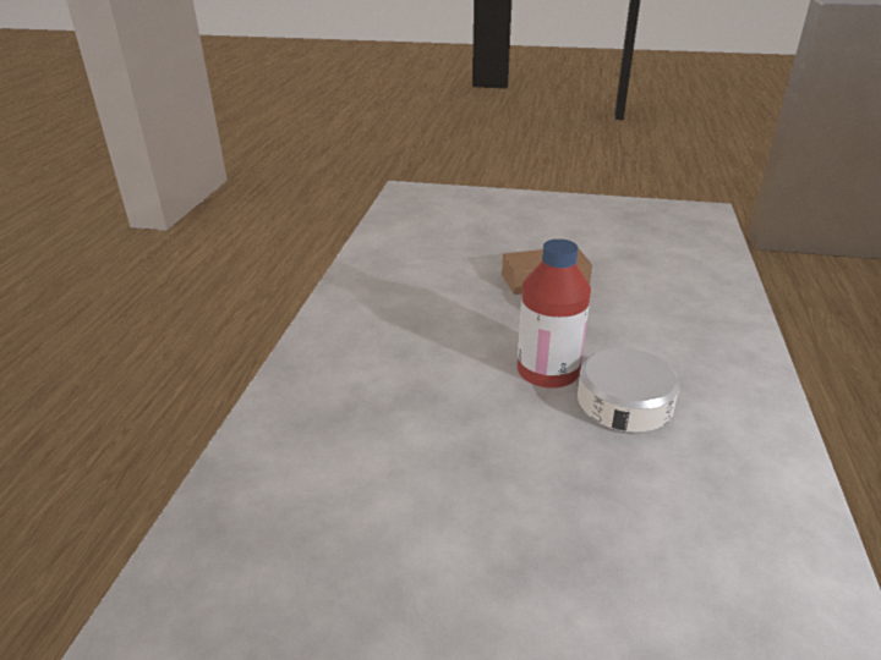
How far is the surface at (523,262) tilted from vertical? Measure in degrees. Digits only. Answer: 90
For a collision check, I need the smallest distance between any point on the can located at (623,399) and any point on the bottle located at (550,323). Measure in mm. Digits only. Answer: 9
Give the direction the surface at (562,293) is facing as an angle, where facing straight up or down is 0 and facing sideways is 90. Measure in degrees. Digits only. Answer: 56
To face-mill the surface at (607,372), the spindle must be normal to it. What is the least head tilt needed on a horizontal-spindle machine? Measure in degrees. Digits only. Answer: 90
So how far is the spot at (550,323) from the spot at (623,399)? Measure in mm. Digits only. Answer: 90
